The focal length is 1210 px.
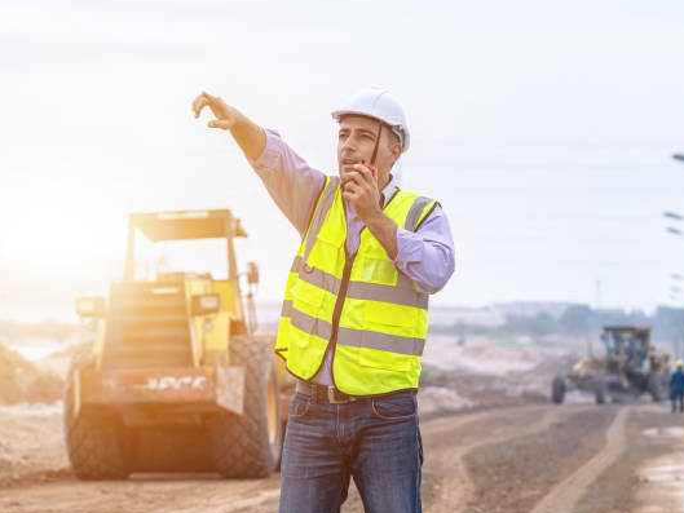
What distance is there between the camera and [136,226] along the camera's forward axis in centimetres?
1444

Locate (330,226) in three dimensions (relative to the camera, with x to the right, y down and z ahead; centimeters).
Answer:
(-4, -10, 425)

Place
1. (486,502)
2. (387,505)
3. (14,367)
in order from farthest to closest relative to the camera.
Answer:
(14,367) > (486,502) > (387,505)

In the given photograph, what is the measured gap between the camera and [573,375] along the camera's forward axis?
47.1m

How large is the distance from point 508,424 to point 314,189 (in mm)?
25594

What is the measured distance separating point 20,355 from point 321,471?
1107 inches

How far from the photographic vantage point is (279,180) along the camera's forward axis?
4295mm

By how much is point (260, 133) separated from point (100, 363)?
9838mm

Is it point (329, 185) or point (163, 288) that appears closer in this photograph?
point (329, 185)

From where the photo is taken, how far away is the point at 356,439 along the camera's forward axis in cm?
409

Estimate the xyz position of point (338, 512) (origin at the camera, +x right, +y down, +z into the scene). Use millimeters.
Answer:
(-14, 892, 4212)

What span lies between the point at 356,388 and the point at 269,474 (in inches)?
399

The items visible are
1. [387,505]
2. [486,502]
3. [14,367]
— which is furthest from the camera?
[14,367]

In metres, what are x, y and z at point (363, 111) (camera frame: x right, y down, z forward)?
(0.08, -0.51, 4.27)

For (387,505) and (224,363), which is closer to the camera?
(387,505)

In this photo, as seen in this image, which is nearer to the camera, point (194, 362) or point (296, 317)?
point (296, 317)

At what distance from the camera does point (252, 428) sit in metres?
13.4

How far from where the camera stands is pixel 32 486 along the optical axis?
1284cm

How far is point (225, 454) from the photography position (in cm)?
1354

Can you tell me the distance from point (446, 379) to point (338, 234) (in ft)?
187

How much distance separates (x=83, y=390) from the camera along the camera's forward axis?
13.0m

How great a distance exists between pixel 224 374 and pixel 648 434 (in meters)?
15.3

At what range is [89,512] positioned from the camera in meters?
10.8
